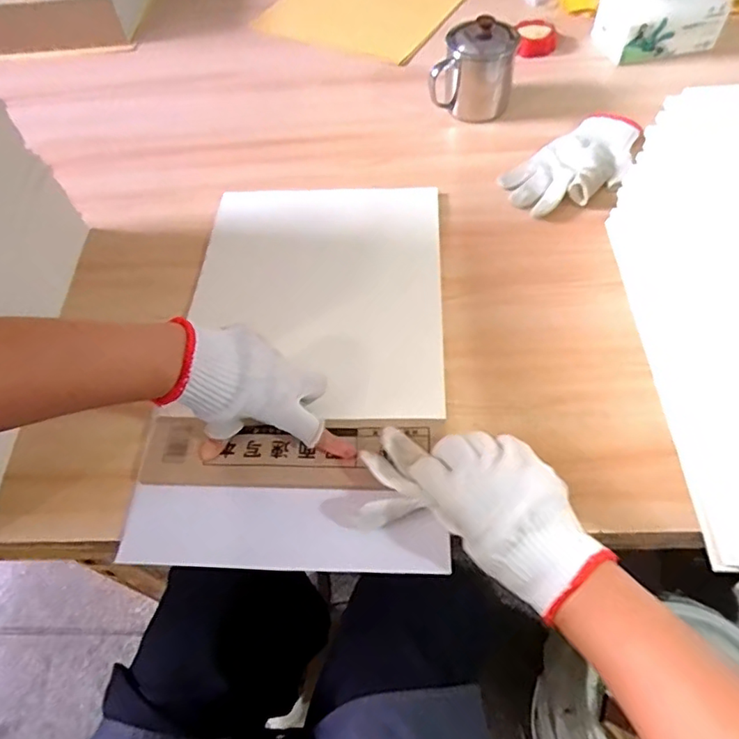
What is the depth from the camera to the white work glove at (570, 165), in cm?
66.4
